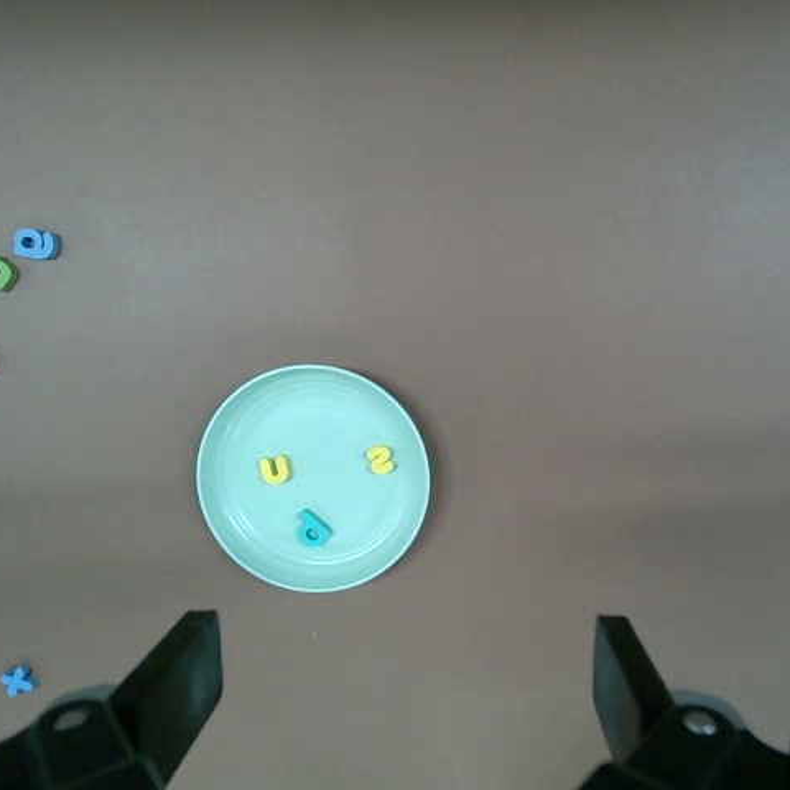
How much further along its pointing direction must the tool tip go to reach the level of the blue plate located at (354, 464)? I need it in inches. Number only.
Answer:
15.5
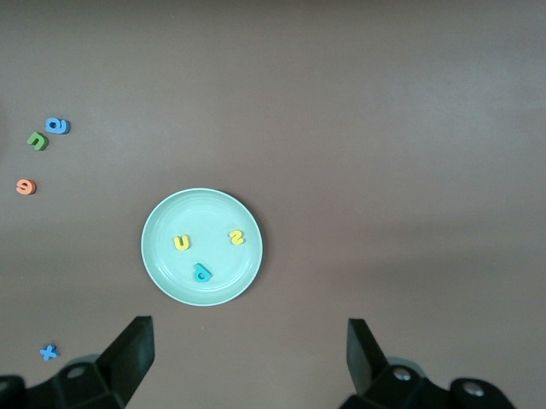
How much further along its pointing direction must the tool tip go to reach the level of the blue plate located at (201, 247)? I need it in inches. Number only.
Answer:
15.5
